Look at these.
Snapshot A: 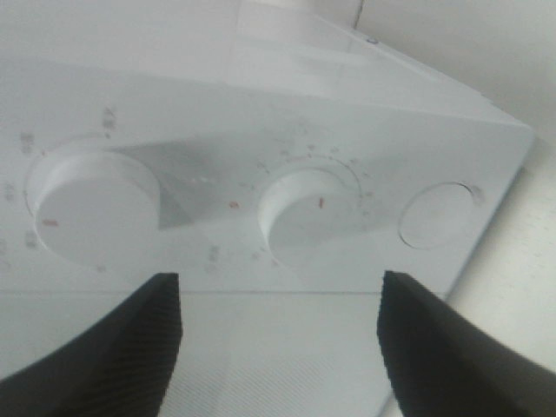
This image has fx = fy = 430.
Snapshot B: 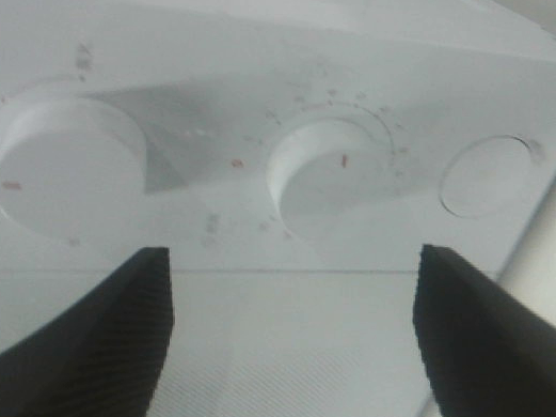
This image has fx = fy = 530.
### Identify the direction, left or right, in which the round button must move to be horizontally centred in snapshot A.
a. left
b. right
b

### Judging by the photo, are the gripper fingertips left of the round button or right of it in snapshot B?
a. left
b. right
b

